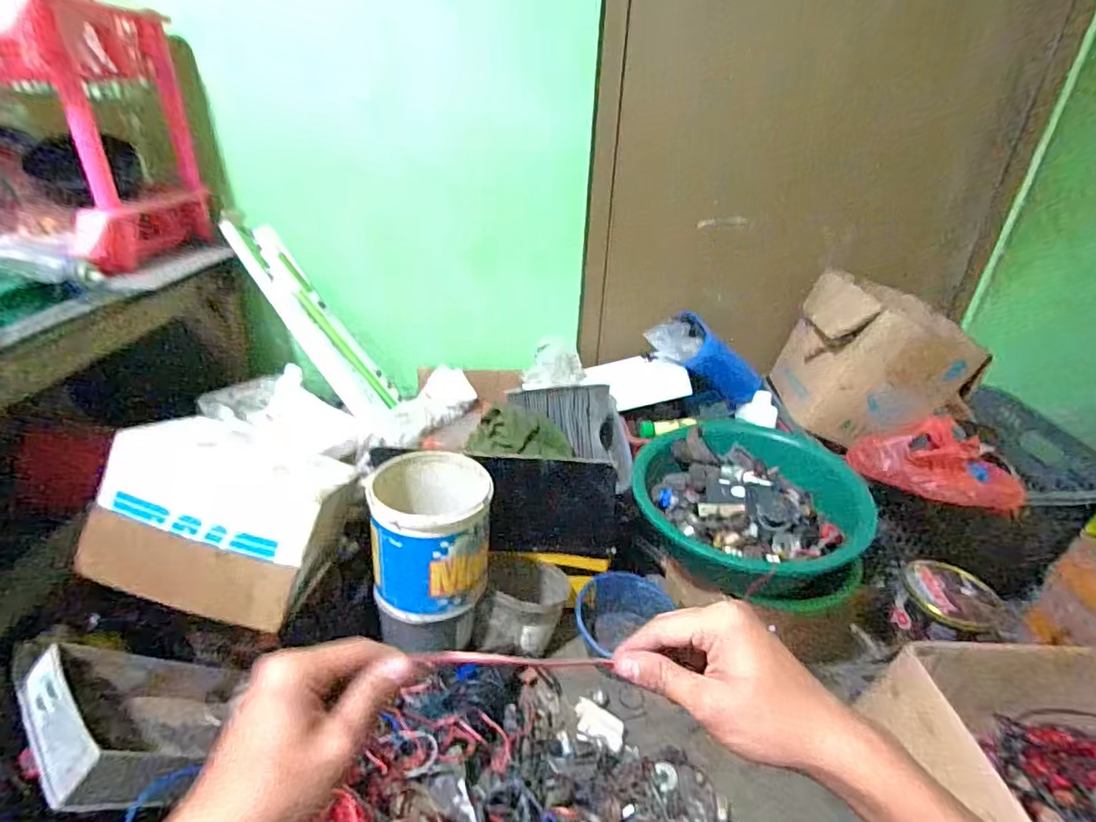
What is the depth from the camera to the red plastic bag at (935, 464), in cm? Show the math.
Opposite edges: (852, 444), (1026, 503)
Physical span across the line of sight ≈ 29.3 cm
Apparent span = √((1026 − 852)² + (503 − 444)²) = 184 px
Focal length ≈ 540 px
Distance from the camera = focal length × physical span ÷ apparent span = 540 × 29.3 ÷ 184 = 86.0 cm
